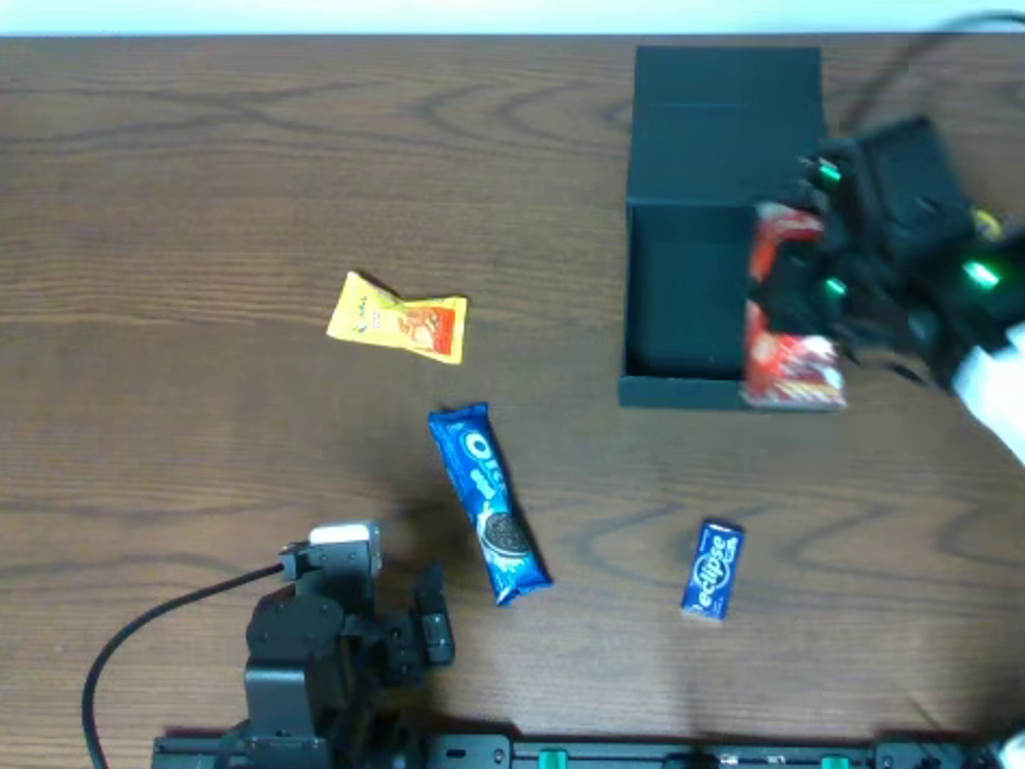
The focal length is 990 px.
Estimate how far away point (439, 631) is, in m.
0.728
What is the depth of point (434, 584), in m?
0.725
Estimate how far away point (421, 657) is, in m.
0.713
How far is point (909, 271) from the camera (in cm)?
48.7
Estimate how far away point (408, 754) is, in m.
0.713
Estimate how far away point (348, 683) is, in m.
0.608
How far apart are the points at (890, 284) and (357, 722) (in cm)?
43.0
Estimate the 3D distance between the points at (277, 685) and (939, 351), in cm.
40.8
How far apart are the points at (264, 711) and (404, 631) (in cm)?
14.2
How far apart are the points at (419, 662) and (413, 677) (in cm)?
1.6
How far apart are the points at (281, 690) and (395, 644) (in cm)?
14.9
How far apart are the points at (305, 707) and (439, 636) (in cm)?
16.8
